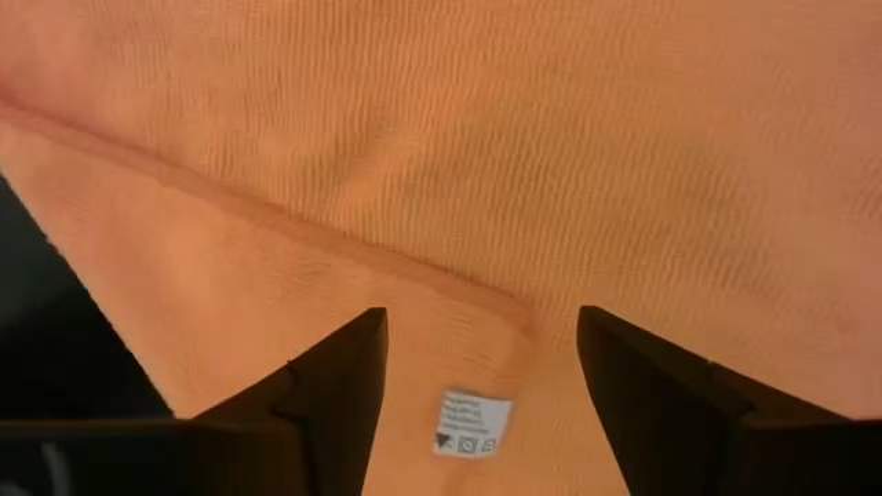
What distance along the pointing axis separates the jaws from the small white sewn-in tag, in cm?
1.6 cm.
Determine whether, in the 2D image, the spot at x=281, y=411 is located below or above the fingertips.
Below.
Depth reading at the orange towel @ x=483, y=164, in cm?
11.9 cm.
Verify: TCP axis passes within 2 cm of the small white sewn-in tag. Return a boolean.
False
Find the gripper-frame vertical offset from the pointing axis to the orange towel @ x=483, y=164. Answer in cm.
Up 3.7 cm.
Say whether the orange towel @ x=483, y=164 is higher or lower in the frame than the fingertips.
Higher.
